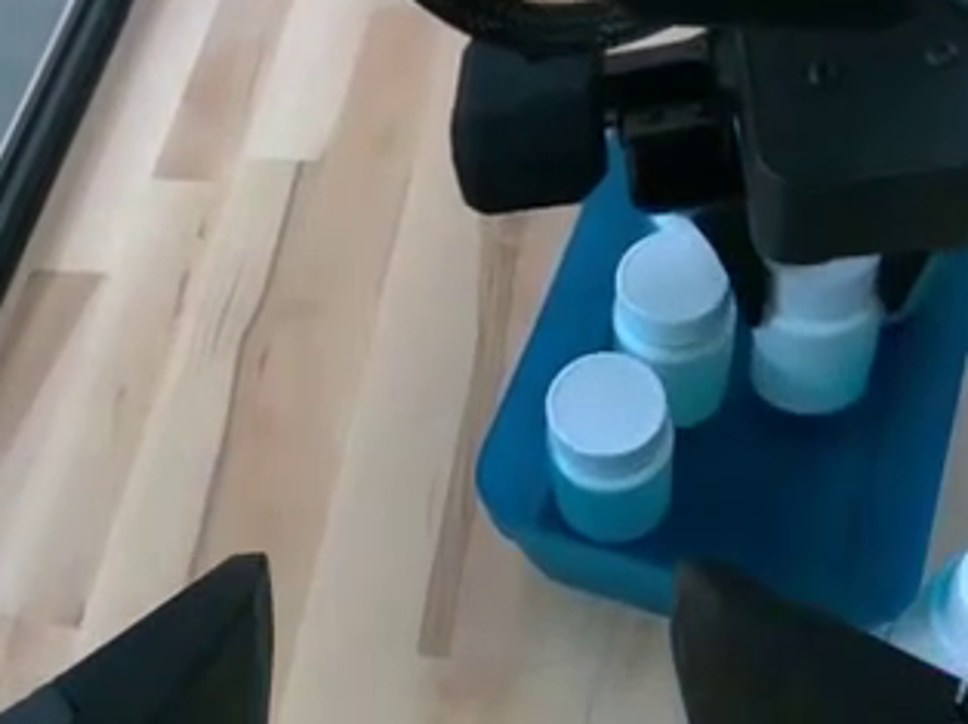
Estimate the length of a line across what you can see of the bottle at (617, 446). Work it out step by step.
Actual size ≈ 3.9 cm
Edges: (550, 446), (673, 446)
Size in the image = 673 − 550 = 123 px
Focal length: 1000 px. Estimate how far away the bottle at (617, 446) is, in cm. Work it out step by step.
Depth = focal length × actual size ÷ size in the image = 1000 × 3.9 ÷ 123 = 31.7 cm
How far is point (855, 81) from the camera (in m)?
0.183
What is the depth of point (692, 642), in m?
0.101
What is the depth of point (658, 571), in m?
0.294
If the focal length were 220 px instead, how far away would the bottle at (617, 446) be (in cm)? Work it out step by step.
Depth = focal length × actual size ÷ size in the image = 220 × 3.9 ÷ 123 = 7.0 cm
